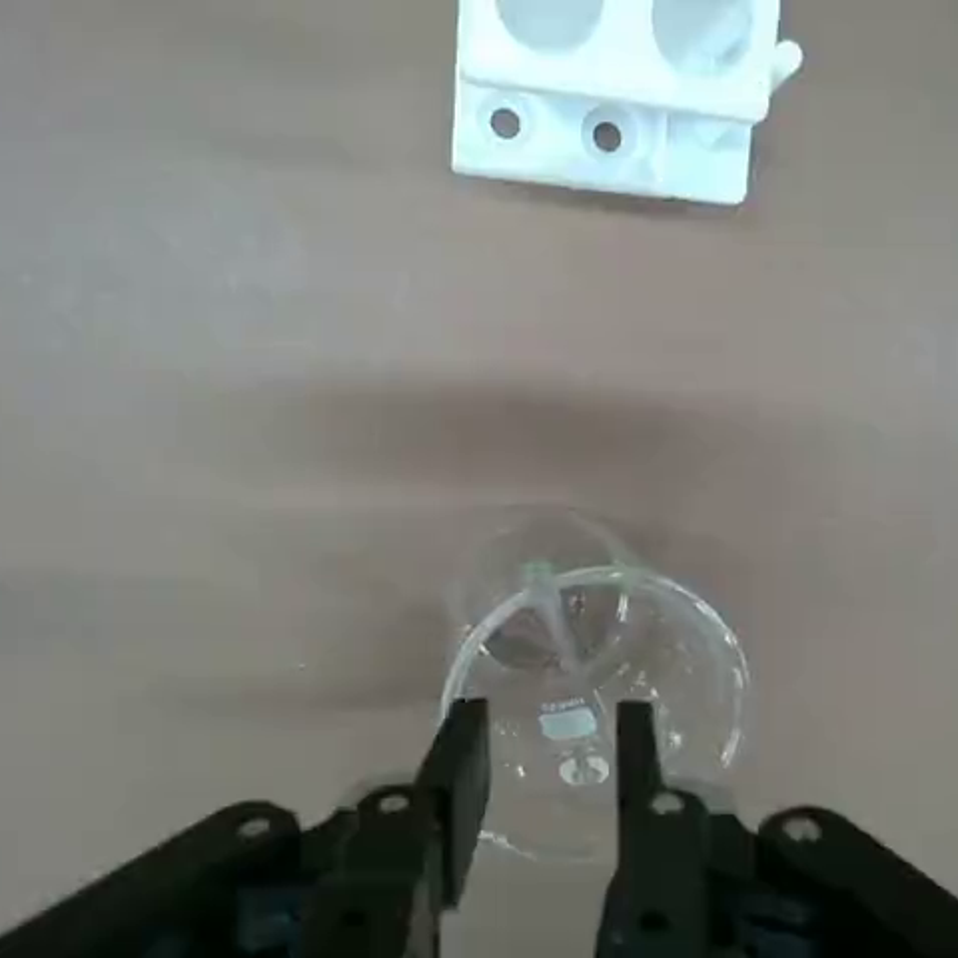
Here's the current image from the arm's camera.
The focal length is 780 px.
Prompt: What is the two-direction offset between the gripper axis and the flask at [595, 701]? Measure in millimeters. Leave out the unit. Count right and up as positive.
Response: (6, -42)

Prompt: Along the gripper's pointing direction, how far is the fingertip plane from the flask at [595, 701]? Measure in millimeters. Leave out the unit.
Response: 121

